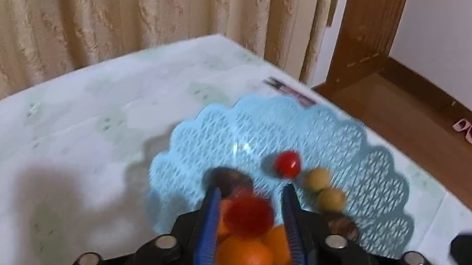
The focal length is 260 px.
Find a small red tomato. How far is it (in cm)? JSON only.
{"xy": [287, 163], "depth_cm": 25.0}
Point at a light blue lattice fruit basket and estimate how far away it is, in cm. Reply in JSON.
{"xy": [360, 151], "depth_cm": 25.0}
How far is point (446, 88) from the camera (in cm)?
181.7
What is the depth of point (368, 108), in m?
1.77
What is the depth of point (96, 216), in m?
0.21
